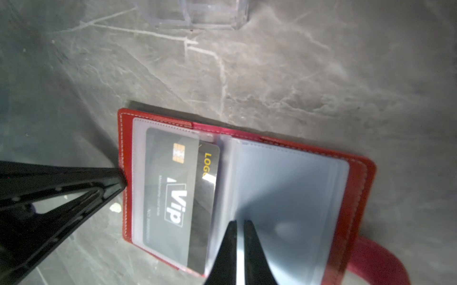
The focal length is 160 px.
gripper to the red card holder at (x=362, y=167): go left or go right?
right
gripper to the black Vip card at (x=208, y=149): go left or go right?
left
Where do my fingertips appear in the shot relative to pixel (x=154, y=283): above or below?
above
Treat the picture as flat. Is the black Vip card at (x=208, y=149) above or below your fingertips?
above
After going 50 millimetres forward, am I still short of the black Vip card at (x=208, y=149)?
no
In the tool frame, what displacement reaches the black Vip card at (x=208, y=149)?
left: 16 millimetres, up: 39 millimetres, forward: 19 millimetres
